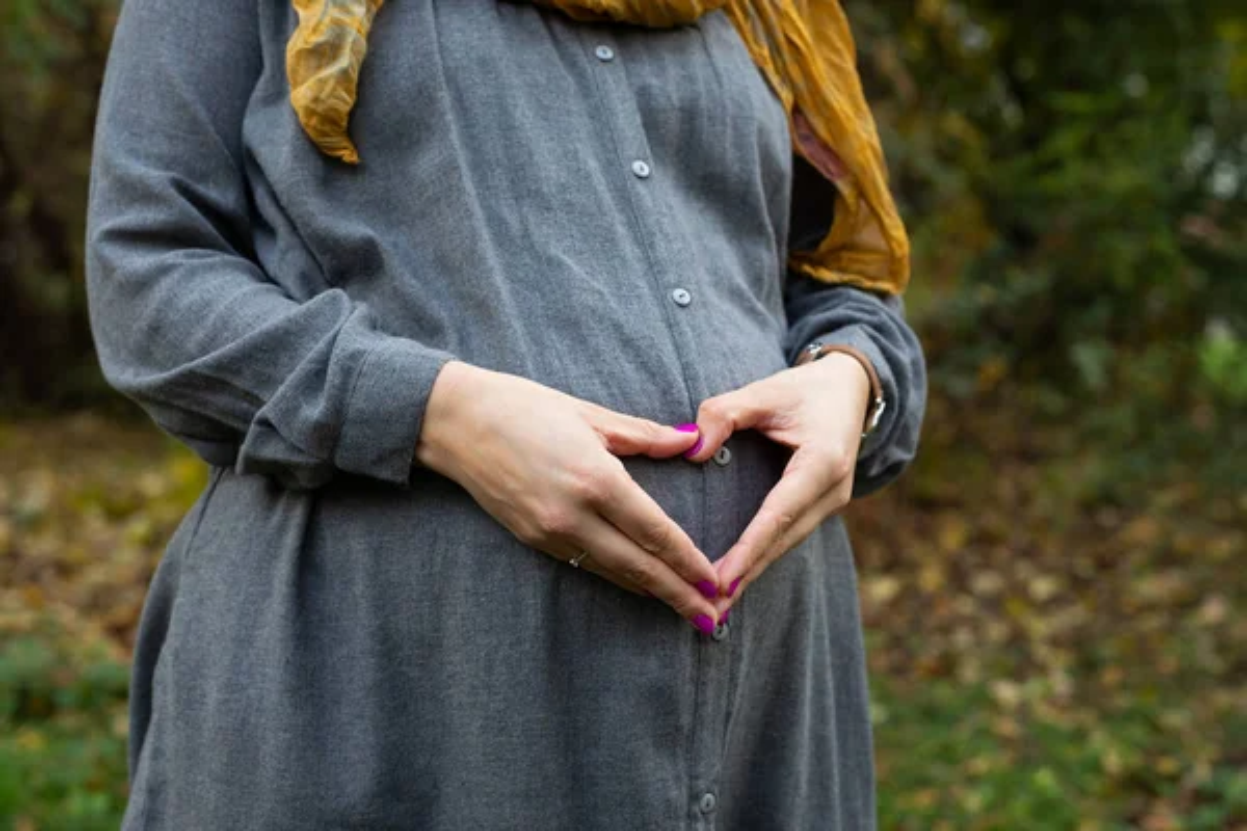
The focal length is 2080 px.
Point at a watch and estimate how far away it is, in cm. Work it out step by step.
Pixel: (865, 364)
Edges: (815, 341), (882, 418)
Size in the image = √((882 - 815)² + (418 - 341)²) = 102 px
Physical size ≈ 6.0 cm
Distance = focal length · physical size / size in the image = 2080 · 6.0 / 102 = 122.4 cm
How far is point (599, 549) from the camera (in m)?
1.06
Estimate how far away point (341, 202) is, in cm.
114.4
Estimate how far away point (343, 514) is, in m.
1.13
